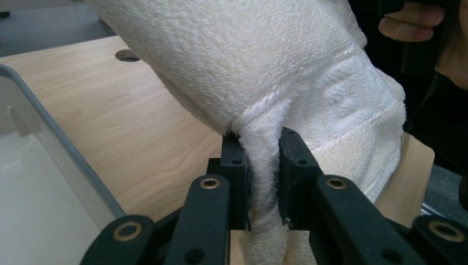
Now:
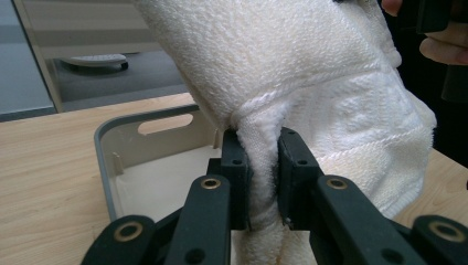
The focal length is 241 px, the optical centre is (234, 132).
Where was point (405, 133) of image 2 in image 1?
moved
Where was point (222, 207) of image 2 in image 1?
on the gripper
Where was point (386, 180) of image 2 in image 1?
moved
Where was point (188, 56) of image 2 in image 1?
moved
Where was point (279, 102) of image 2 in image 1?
moved
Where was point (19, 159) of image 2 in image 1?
out of view
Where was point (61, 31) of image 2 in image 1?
out of view
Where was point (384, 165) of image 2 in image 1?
moved
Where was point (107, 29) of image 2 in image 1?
out of view
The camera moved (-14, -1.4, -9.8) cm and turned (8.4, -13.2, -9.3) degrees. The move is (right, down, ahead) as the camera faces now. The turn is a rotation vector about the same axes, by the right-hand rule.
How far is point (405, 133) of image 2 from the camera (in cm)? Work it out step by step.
Match in image 1: it moved, so can't triangulate
Depth by eye: about 12.4 cm
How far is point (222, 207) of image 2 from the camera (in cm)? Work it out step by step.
Match in image 1: it moves with the camera, so can't triangulate
Depth by eye: about 6.1 cm
